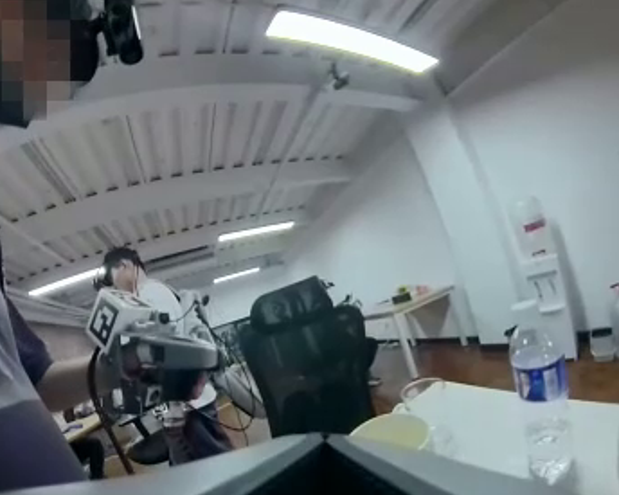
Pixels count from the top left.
Work out how far the surface at (376, 135) is from the surface at (459, 207). Use a full sentence.
Measured point to point, the surface at (376, 135) and the surface at (459, 207) are 5.4 ft apart.

Work out how far the surface at (331, 252) is from the surface at (313, 173). Use a full sentence.
Measured point to point, the surface at (331, 252) and the surface at (313, 173) are 5.5 ft apart.

Work out how far the surface at (294, 215) is from the surface at (511, 211). Use a full sentence.
Measured point to point, the surface at (294, 215) and the surface at (511, 211) are 13.2 ft apart.

distance camera the surface at (376, 135)
Use a full sentence.
Seen from the camera, the surface at (376, 135) lies at a depth of 11.6 ft.

Is the surface at (331, 252) nearer than 31 ft to the camera or not? Answer yes or no.
yes

From this vantage point, how far off is the surface at (294, 215)? Use a full sentence.
Seen from the camera, the surface at (294, 215) lies at a depth of 17.8 ft.

I need to know: is the surface at (511, 211) nearer the camera than the surface at (313, 173) is? Answer yes or no.
yes

The surface at (195, 222) is how far from the camera? Use a full sentence.
The camera sees the surface at (195, 222) at a depth of 14.9 ft.

